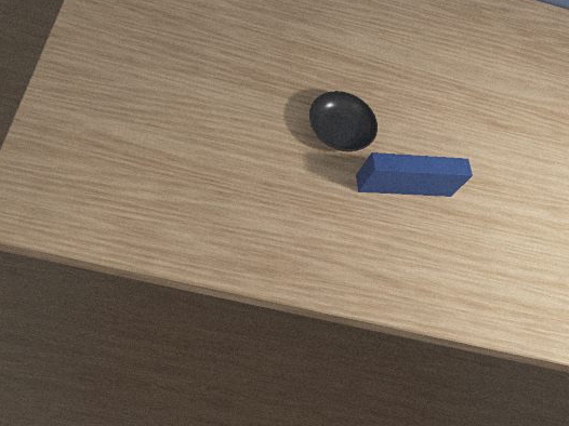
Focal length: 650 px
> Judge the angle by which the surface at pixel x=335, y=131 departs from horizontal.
0 degrees
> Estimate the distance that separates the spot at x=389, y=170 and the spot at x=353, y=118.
5.6 inches
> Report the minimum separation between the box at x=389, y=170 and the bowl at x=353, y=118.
1.1 inches
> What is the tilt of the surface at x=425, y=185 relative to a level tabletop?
90 degrees
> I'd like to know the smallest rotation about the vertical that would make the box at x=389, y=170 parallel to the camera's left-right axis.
5 degrees
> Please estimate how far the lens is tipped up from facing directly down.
30 degrees
